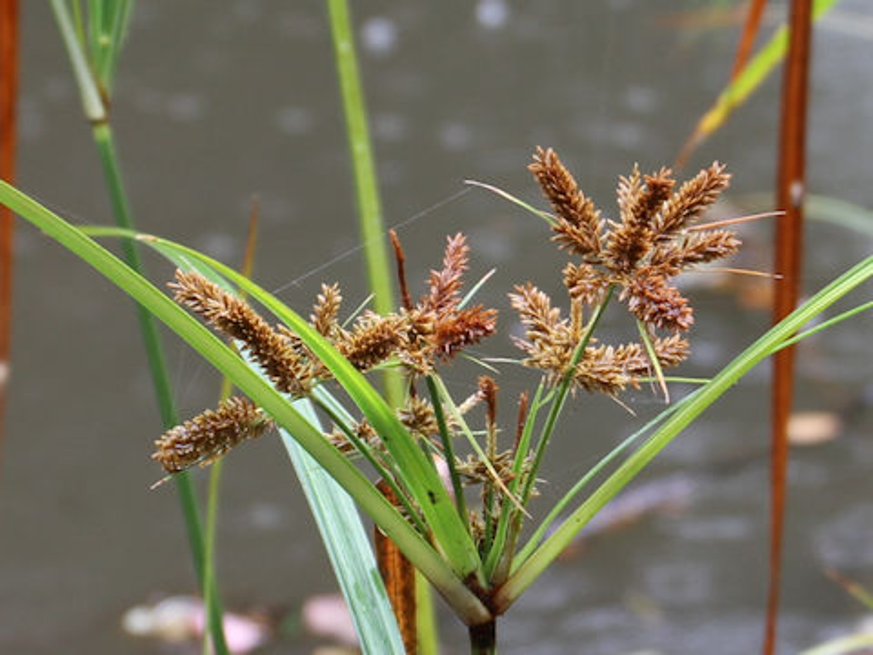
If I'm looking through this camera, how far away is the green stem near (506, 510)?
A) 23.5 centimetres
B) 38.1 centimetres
B) 38.1 centimetres
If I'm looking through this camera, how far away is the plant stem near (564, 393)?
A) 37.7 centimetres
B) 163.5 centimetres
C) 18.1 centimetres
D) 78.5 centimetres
A) 37.7 centimetres
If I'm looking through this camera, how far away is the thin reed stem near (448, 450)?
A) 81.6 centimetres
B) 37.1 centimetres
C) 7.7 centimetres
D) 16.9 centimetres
B) 37.1 centimetres
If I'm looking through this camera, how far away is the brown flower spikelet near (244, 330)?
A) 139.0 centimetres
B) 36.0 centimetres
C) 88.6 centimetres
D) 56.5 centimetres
B) 36.0 centimetres
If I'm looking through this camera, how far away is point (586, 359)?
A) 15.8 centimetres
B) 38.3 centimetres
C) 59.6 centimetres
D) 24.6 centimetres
B) 38.3 centimetres
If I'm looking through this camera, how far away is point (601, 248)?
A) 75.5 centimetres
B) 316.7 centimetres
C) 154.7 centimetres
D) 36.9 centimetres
D) 36.9 centimetres
